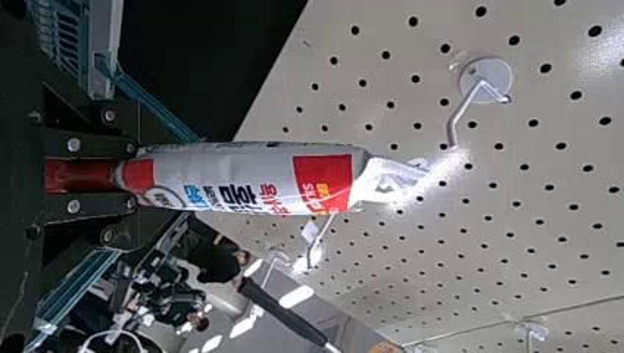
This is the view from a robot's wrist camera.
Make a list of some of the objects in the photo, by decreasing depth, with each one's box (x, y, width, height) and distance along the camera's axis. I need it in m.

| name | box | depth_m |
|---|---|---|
| white metal hook | [514, 321, 35, 32] | 0.381 |
| white metal hook | [446, 57, 66, 90] | 0.222 |

